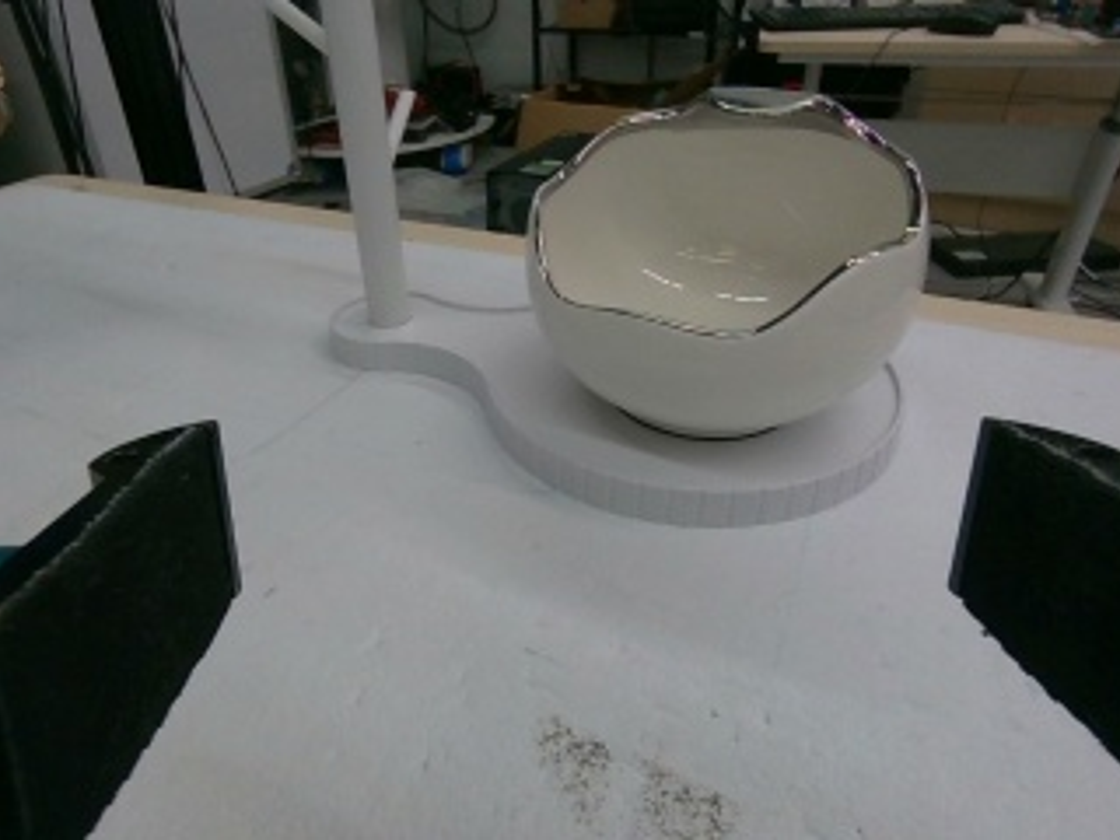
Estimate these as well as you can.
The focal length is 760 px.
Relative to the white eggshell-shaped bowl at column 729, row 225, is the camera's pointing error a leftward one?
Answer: Yes
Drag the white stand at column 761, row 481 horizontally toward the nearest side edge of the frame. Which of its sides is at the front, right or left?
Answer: Right
